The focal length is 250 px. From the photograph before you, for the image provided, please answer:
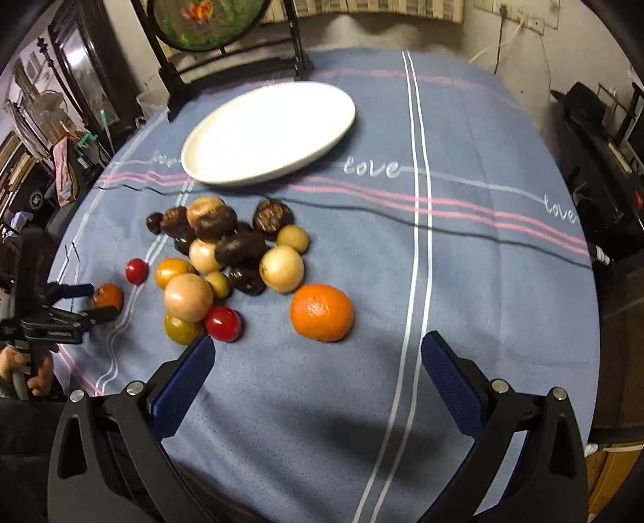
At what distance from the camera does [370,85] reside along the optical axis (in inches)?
14.00

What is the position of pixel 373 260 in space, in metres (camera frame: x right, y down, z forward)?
(0.045, -0.001, 0.212)

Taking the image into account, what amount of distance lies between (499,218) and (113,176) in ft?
2.253

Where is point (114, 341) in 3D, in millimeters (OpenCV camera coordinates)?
(-251, 97, 211)

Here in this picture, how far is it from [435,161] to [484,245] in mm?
119

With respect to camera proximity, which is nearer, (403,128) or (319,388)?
(319,388)

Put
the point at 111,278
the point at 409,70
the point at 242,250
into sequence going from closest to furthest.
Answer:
the point at 242,250
the point at 111,278
the point at 409,70

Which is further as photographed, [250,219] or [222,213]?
[250,219]

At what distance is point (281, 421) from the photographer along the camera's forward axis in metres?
0.162

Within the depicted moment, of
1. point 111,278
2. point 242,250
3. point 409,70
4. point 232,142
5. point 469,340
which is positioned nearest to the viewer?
point 469,340

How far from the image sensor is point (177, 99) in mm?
460

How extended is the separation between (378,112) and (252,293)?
304 mm

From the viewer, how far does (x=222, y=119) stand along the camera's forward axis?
1.168 feet

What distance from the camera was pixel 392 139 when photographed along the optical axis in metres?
0.281

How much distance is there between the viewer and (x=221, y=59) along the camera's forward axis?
387 millimetres

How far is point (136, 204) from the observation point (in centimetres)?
31.7

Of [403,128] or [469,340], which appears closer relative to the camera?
[469,340]

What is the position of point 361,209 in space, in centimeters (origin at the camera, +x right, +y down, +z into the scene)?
(3.9, -5.1, 23.8)

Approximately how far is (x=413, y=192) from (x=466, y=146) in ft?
0.391

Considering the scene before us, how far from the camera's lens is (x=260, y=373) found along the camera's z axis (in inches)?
7.18

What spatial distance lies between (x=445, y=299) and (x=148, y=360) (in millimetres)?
289

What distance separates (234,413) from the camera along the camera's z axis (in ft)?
0.551

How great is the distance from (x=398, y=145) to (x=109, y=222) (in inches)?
18.69
